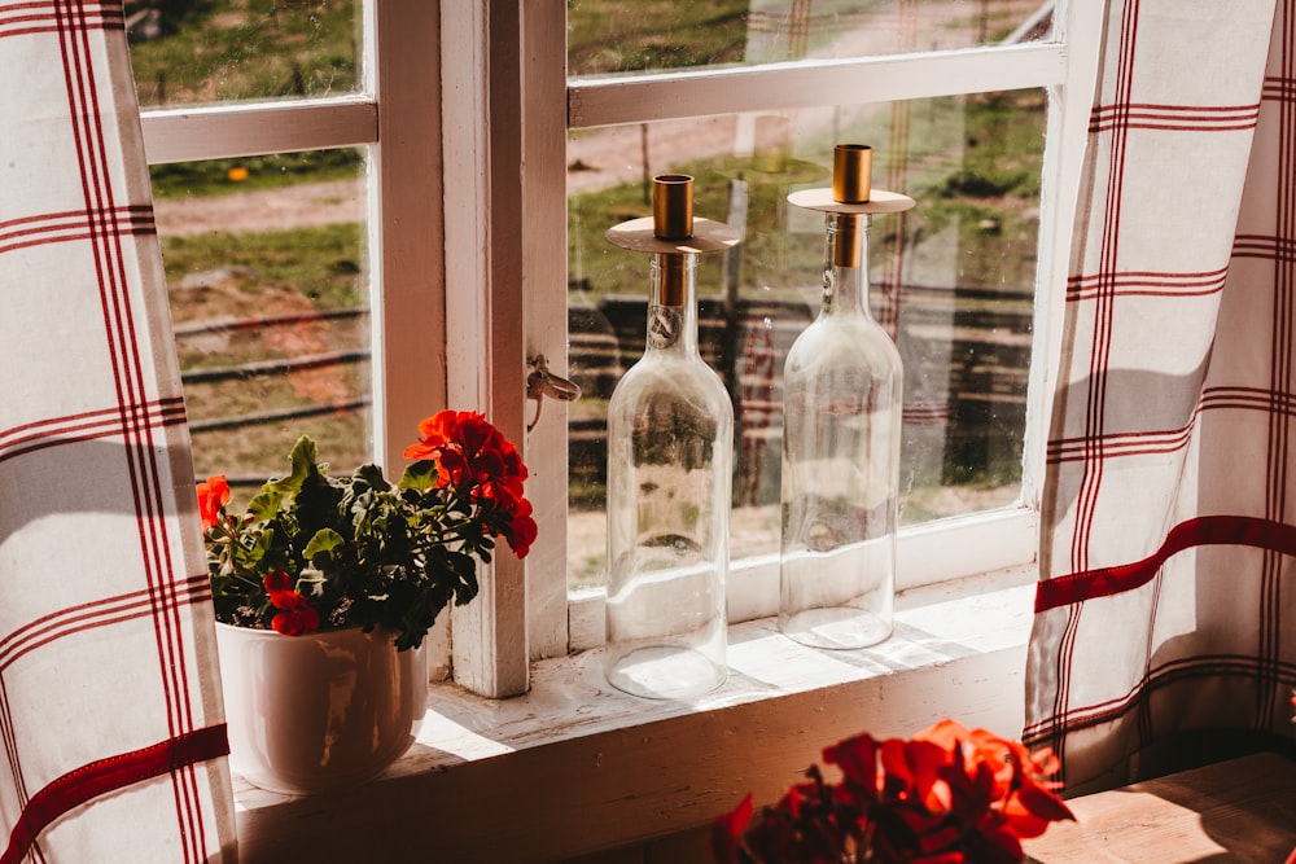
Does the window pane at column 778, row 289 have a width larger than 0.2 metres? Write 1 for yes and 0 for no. 1
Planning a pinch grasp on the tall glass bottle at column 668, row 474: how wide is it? about 0.08 metres
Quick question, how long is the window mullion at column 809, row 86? about 0.36 metres
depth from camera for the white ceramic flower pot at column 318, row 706 about 1.33 metres
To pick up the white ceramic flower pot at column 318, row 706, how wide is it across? about 0.12 metres
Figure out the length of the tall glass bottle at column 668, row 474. about 0.36 metres
